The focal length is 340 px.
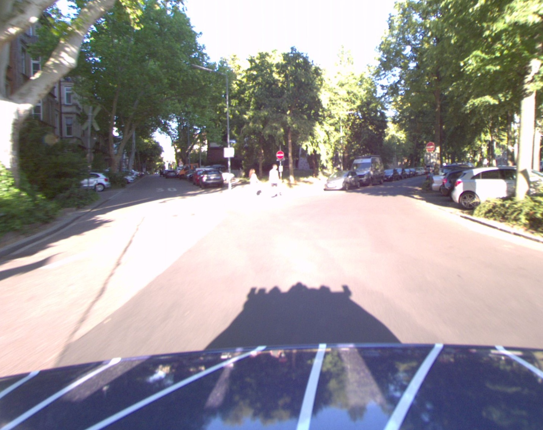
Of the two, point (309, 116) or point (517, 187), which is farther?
point (309, 116)

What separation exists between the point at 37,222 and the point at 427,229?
10238 millimetres

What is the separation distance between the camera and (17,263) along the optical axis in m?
7.75

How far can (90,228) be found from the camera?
445 inches

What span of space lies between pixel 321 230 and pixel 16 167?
8.09m

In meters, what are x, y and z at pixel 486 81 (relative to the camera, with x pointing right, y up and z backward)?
(5.61, 3.40, -7.80)

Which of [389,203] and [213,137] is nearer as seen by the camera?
[389,203]

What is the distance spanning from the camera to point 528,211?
7.18 m

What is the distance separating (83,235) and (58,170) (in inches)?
235

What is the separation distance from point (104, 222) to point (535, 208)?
12448 mm

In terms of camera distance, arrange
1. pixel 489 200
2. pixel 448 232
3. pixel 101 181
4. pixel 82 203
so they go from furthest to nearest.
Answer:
pixel 101 181
pixel 82 203
pixel 489 200
pixel 448 232

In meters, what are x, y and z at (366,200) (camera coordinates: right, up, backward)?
(4.56, 0.68, -15.61)

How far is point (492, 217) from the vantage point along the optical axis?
28.1 feet

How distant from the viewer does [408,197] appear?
16.2m

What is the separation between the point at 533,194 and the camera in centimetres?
793

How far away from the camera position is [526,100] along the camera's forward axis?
7.52m

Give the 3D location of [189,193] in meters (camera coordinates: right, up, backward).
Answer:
(-5.33, 1.59, -24.89)

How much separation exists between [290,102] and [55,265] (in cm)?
2090

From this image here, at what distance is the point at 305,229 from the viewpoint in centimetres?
918

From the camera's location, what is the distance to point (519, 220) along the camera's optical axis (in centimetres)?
750

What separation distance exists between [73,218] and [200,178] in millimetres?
17283

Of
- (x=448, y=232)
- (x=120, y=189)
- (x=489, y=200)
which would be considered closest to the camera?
(x=448, y=232)

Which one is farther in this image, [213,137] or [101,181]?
[213,137]
